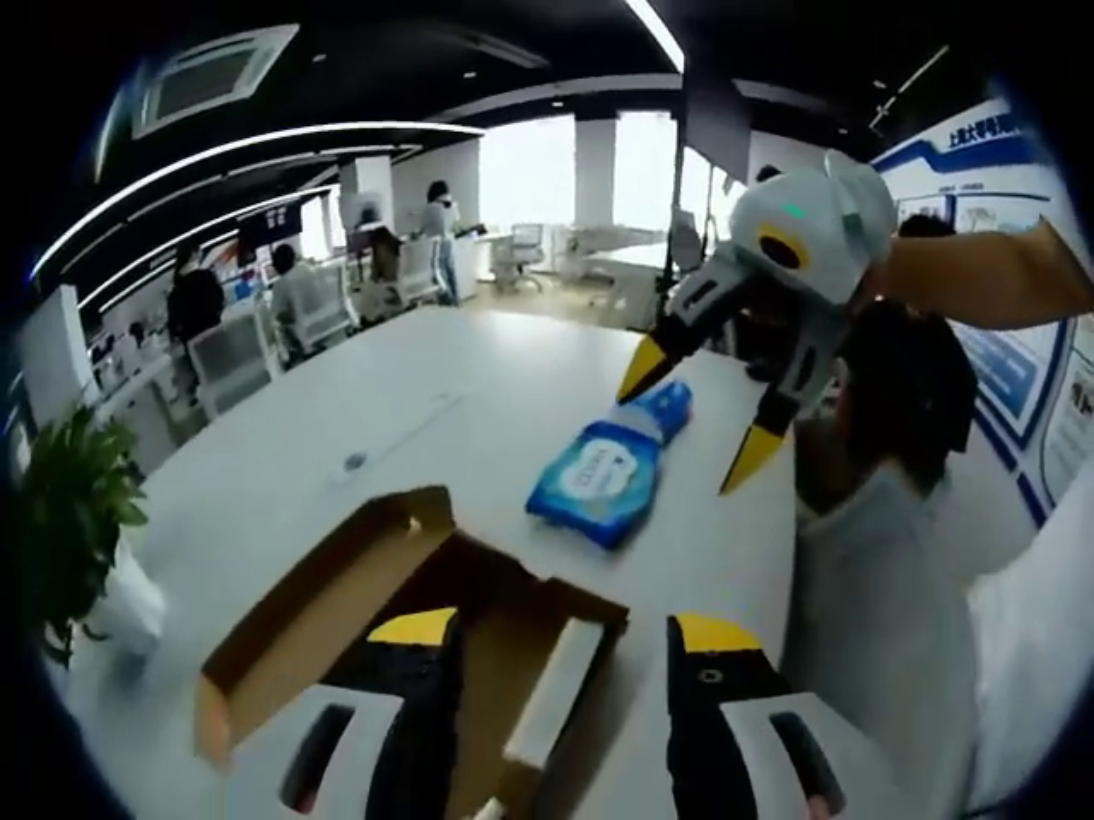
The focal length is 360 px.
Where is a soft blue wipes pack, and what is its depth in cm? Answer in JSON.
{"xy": [594, 491], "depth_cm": 39.2}
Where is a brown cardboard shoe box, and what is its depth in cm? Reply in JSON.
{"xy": [518, 624], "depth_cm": 29.9}
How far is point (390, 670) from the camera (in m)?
0.064
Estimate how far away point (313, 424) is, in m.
0.570
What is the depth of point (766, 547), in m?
0.363
